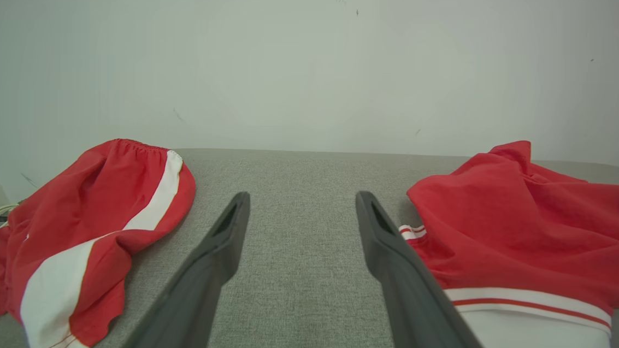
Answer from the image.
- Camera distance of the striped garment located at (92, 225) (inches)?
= 9.2
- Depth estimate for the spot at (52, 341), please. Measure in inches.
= 6.0
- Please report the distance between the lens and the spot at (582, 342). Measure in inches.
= 6.8
